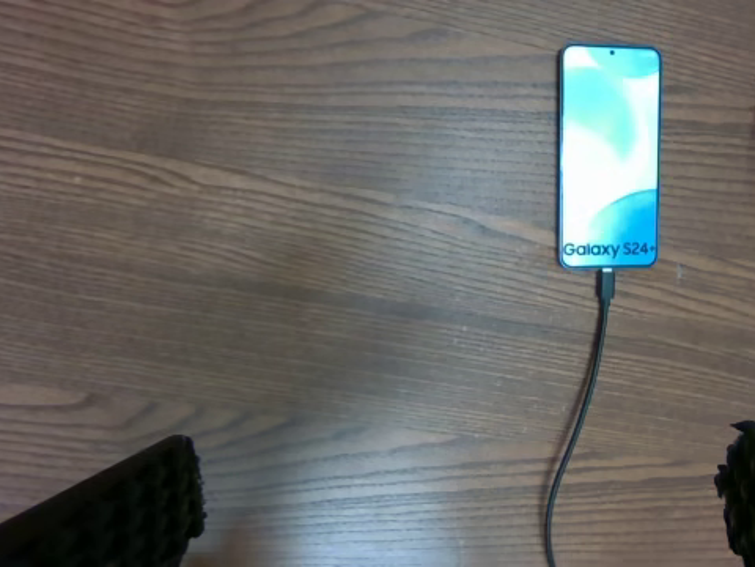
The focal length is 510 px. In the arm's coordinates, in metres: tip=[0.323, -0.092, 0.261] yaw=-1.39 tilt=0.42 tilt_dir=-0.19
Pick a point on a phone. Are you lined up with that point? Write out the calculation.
Phone: at (609, 73)
Spot straight below the gripper: (383, 308)
Gap right in the picture ≈ 0.157 m
Gap up in the picture ≈ 0.168 m
Picture right, in the arm's axes = (cos(yaw), sin(yaw)) = (cos(-1.39), sin(-1.39)) = (0.180, -0.984)
Picture up, in the arm's axes = (-sin(yaw), cos(yaw)) = (0.984, 0.180)
Move = gap right × picture right + gap up × picture up = 0.157 × (0.180, -0.984) + 0.168 × (0.984, 0.180) = (0.194, -0.124) m
Target = tip + move = (0.323, -0.092) + (0.194, -0.124) = (0.517, -0.216) m
Length of the move = √(0.194² + (-0.124)²) = 0.230 m
Lined up (within 0.02 m)? 0.230 ≥ 0.02, so no
